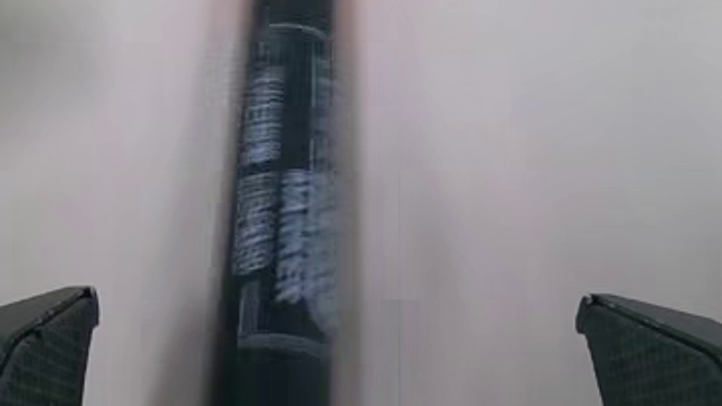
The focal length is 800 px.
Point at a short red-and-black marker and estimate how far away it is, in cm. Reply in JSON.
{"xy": [282, 195], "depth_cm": 13.1}
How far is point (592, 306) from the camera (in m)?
0.100
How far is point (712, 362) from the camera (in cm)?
7.4
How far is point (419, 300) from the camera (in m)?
0.135
